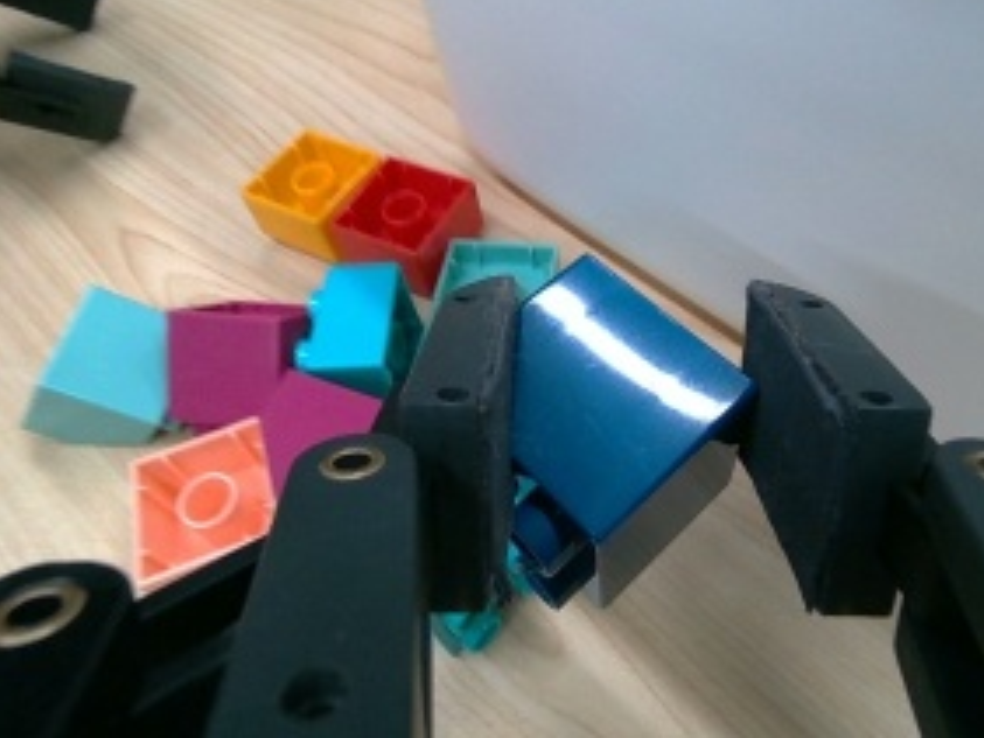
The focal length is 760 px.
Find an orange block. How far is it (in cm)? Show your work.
Position in the image: (306, 187)
Endpoints: (283, 239), (329, 137)
Size in the image = √((329 − 283)² + (239 − 137)²) = 112 px
Real size ≈ 3.6 cm
Depth = focal length × real size ÷ size in the image = 760 × 3.6 ÷ 112 = 24.4 cm
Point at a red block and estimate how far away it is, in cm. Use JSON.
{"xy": [414, 211], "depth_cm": 22.7}
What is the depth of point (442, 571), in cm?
7.9
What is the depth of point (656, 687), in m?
0.160
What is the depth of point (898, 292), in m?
0.145
